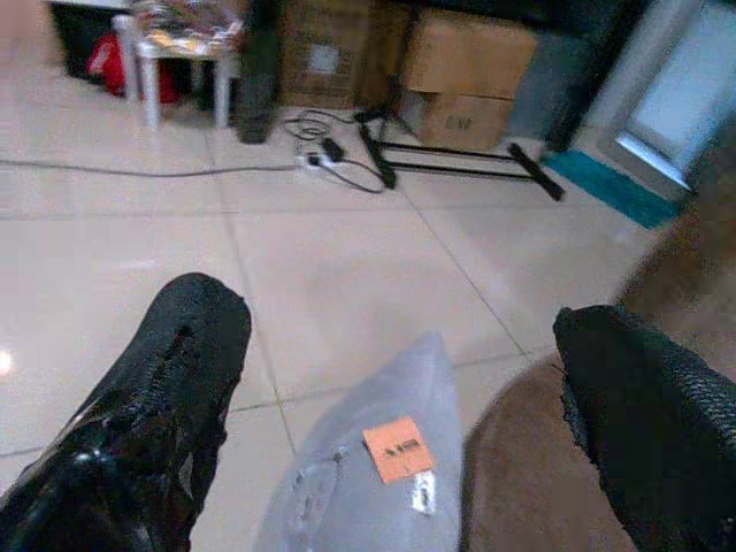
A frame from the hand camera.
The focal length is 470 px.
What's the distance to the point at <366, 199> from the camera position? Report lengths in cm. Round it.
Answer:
It's 132 centimeters away.
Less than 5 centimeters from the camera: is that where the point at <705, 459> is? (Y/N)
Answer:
N
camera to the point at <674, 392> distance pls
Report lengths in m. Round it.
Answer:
0.07 meters from the camera.
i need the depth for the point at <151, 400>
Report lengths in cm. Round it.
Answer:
Approximately 6 centimeters.
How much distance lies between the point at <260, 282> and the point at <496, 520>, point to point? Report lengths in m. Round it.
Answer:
Somewhere around 0.73 meters.
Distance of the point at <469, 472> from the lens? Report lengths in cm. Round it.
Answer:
Depth: 41 centimeters.
